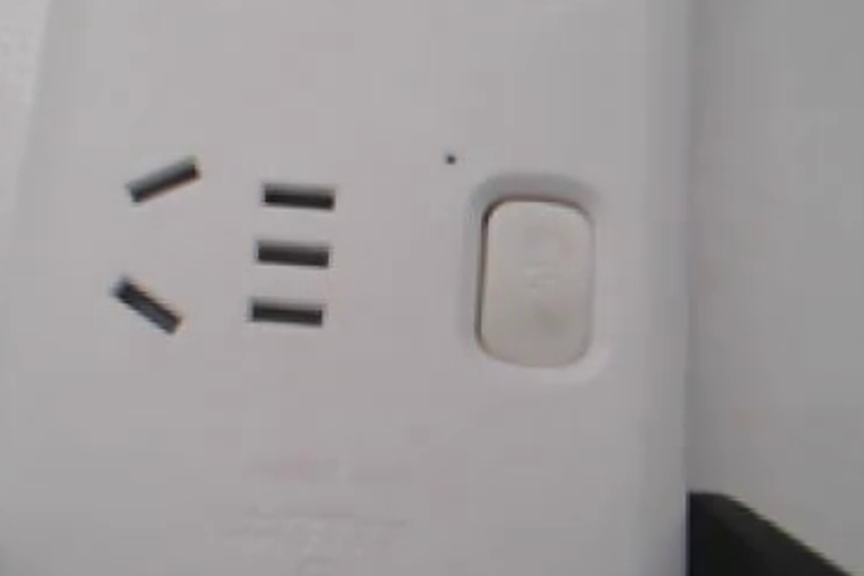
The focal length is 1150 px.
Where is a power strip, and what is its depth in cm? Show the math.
Pixel: (329, 494)
Opposite edges: (8, 297), (684, 304)
Size in pixels = √((684 - 8)² + (304 - 297)²) = 676 px
Actual size ≈ 6.9 cm
Distance from the camera = focal length × actual size / size in pixels = 1150 × 6.9 / 676 = 11.7 cm
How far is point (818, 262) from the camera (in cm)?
14.8
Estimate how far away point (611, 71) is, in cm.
12.4
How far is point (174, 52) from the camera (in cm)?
12.5
